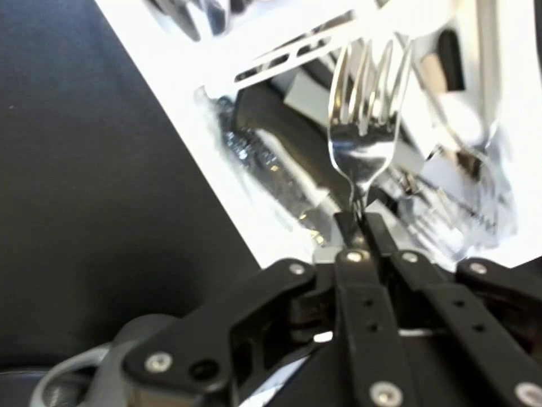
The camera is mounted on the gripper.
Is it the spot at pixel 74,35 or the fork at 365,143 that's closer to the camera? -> The fork at 365,143
